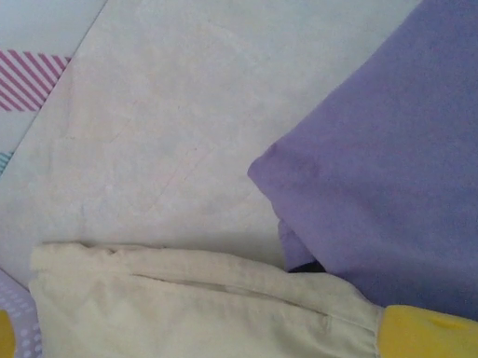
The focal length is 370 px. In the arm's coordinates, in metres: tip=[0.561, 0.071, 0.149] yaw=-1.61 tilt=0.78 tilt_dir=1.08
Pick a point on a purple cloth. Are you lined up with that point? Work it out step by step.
Purple cloth: at (375, 185)
Spot straight below the gripper: (342, 238)
Error right in the image ≈ 0.012 m
Error up in the image ≈ 0.024 m
Image right, in the arm's axes = (cos(yaw), sin(yaw)) = (cos(-1.61), sin(-1.61)) = (-0.039, -0.999)
Image up, in the arm's axes = (-sin(yaw), cos(yaw)) = (0.999, -0.039)
Move = error right * image right + error up * image up = 0.012 * (-0.039, -0.999) + 0.024 * (0.999, -0.039) = (0.024, -0.013) m
New position = tip + move = (0.561, 0.071) + (0.024, -0.013) = (0.585, 0.058) m
Length of the move = sqrt(0.024^2 + (-0.013)^2) = 0.027 m
Lined up (within 0.02 m)? 0.027 >= 0.02, so no
